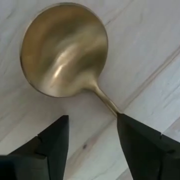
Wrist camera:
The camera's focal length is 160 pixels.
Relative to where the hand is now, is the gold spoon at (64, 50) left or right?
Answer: left
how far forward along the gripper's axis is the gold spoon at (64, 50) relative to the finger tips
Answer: 0.007 meters
